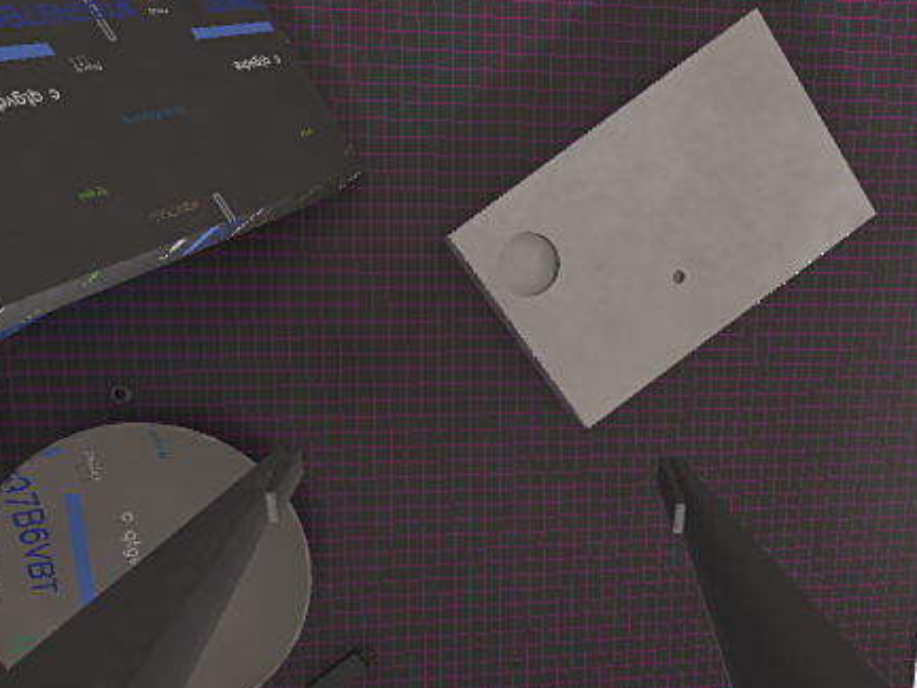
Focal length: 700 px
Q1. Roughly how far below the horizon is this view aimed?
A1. 83 deg

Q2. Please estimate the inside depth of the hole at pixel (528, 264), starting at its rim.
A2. 1.2 centimetres

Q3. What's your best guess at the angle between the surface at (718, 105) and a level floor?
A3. 0 deg

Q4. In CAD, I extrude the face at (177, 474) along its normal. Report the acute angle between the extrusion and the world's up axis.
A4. 0 deg

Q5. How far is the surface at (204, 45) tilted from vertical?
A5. 40 deg

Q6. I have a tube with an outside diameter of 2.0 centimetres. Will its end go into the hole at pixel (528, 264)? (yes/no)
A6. yes

